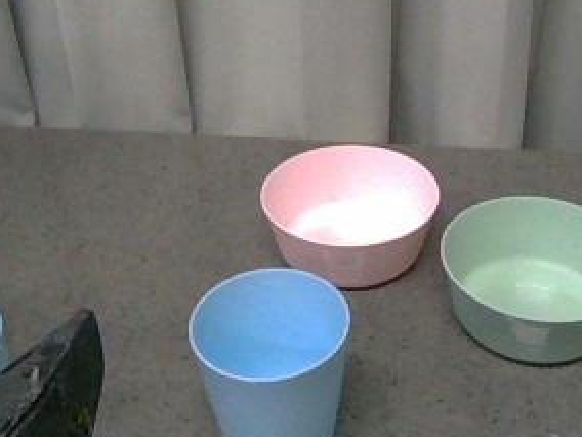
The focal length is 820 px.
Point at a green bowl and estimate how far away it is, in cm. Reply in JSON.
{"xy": [542, 271], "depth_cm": 53.8}
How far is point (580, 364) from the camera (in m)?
0.474
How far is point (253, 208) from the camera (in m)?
0.614
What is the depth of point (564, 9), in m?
0.663
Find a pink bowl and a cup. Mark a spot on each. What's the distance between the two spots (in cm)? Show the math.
Pink bowl: pixel (349, 210), depth ~ 60.1 cm
Cup: pixel (267, 329), depth ~ 43.0 cm
Difference in the image plane ~ 6.5 cm
Depth difference = 60.1 - 43.0 = 17.1 cm
Straight-line distance = sqrt(difference in the image plane**2 + depth difference**2) = sqrt(6.5**2 + 17.1**2) = 18.3 cm
